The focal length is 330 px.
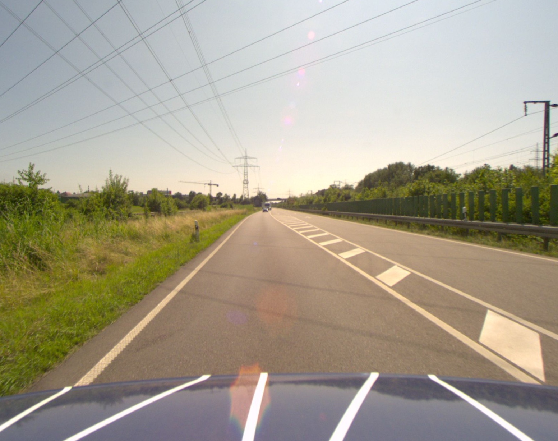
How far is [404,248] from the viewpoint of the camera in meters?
11.8

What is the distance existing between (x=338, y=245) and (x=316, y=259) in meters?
3.58

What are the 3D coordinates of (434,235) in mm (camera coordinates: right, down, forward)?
(7136, 686, 15544)

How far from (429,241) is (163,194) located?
3774 centimetres

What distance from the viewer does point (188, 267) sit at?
9.07m

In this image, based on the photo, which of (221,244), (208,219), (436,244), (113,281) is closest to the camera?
(113,281)

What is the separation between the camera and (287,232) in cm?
1944

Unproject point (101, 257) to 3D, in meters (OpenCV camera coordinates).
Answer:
(-4.95, 1.02, 8.87)

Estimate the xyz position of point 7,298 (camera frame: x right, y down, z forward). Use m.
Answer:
(-4.92, 1.40, 5.73)

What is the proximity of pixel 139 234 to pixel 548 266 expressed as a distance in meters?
14.4

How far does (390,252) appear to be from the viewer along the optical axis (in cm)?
1103

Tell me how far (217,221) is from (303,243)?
2041 centimetres

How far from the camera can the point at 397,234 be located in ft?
55.8

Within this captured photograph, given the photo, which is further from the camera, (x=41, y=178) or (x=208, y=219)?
(x=208, y=219)

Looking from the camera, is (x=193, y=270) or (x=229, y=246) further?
(x=229, y=246)

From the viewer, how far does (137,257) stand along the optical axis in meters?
11.1

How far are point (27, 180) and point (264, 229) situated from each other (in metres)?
15.1

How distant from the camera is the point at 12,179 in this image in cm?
1714

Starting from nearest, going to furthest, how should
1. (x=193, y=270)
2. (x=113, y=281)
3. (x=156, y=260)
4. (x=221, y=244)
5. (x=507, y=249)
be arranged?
1. (x=113, y=281)
2. (x=193, y=270)
3. (x=156, y=260)
4. (x=507, y=249)
5. (x=221, y=244)

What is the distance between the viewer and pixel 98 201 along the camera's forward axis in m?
26.3

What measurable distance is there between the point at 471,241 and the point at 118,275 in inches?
484

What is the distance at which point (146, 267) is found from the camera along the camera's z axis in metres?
8.70
